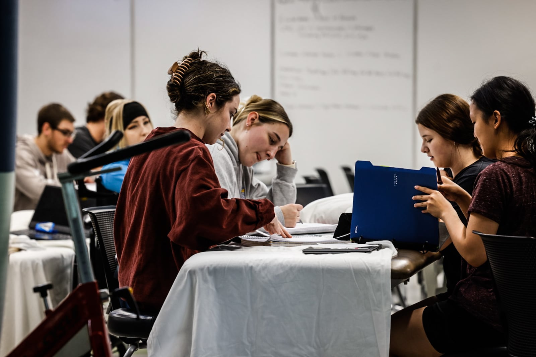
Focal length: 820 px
Give your best guess for how wide the black laptop at pixel x=49, y=215 is. Give it in meters. 0.30 m
How far is the white pillow at pixel x=327, y=209 located from the woman wearing black headband at pixel x=131, y=133 (meters)? 1.33 m
How far off is the white pillow from whoever took this picture (meters)? 3.53 m
Could you estimate how far the open notebook at pixel x=288, y=240 is from the camera (meters)? 2.87 m
